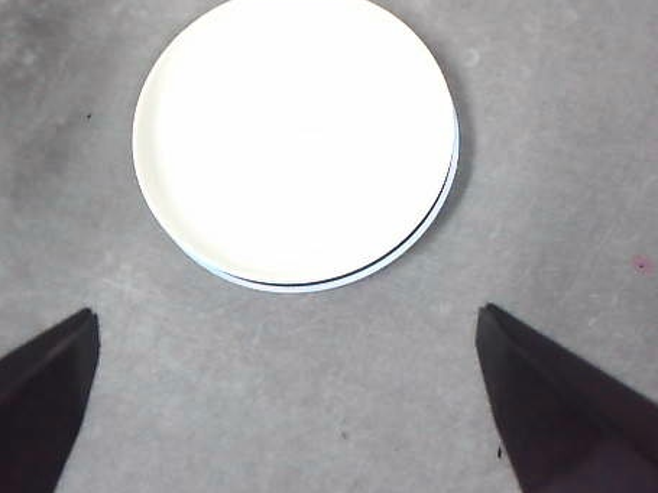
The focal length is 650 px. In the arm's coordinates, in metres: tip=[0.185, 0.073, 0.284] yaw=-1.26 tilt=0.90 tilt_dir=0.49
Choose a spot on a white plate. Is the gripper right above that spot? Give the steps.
White plate: pixel (297, 133)
Where the gripper would land: (394, 463)
Offset right in the picture ≈ -0.049 m
Offset up in the picture ≈ 0.204 m
Picture right, in the arm's axes = (cos(yaw), sin(yaw)) = (cos(-1.26), sin(-1.26)) = (0.306, -0.952)
Picture up, in the arm's axes = (-sin(yaw), cos(yaw)) = (0.952, 0.306)
Move = offset right × picture right + offset up × picture up = -0.049 × (0.306, -0.952) + 0.204 × (0.952, 0.306) = (0.179, 0.109) m
Goal = tip + move = (0.185, 0.073) + (0.179, 0.109) = (0.364, 0.182) m
Length of the move = √(0.179² + 0.109²) = 0.210 m
Lined up (within 0.02 m)? 0.210 ≥ 0.02, so no
